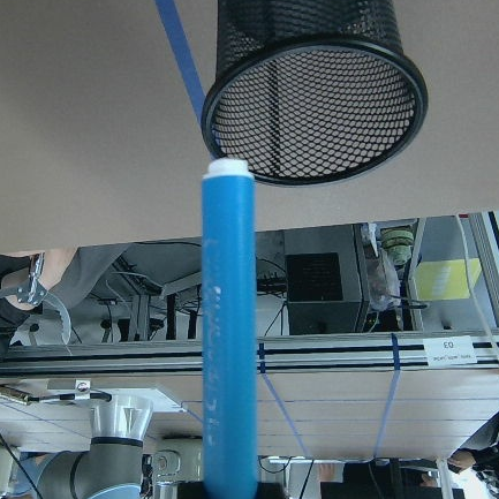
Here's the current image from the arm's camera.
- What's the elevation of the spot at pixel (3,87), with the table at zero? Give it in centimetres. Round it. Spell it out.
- zero centimetres
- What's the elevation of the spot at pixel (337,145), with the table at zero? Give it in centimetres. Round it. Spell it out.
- eight centimetres
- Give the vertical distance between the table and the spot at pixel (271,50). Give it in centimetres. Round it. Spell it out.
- nine centimetres
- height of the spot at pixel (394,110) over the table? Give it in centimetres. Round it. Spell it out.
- eight centimetres
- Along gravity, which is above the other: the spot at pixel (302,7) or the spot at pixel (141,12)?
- the spot at pixel (302,7)
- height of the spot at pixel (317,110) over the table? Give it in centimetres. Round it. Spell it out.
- six centimetres
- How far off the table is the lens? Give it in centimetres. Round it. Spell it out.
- twenty-four centimetres
